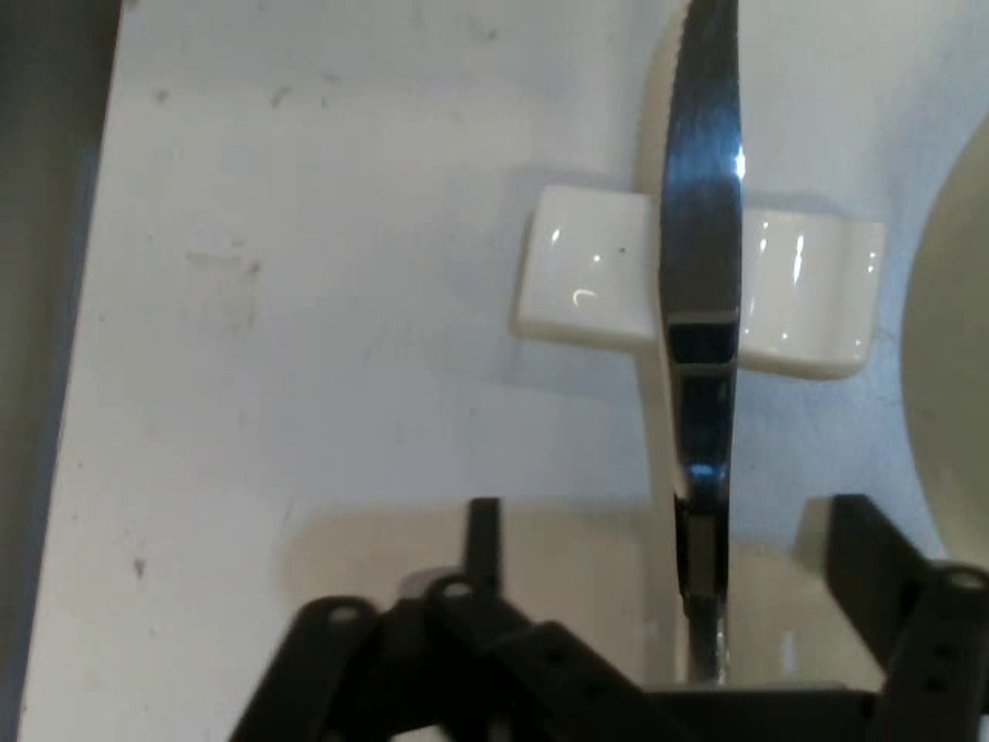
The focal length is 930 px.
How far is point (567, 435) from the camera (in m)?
0.213
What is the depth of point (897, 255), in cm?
20.4
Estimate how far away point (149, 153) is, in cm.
23.7
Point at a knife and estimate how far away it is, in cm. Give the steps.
Pixel: (705, 296)
Edges: (665, 342), (737, 342)
Span in pixels = 737 - 665 = 72 px
Physical span ≈ 1.4 cm
Depth = focal length × physical span / span in pixels = 930 × 1.4 / 72 = 18.1 cm
